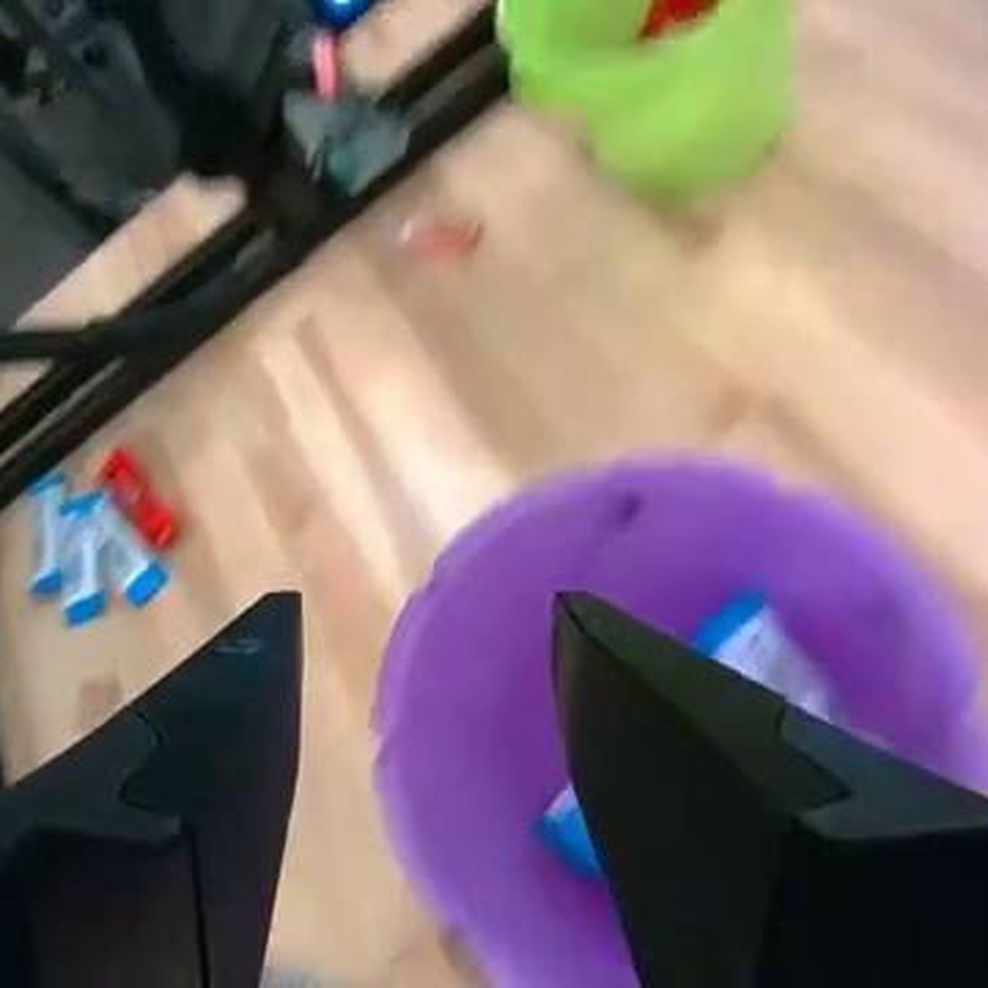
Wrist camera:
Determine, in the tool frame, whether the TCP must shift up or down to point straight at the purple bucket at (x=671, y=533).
down
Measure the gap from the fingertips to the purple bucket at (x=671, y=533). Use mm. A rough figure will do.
241
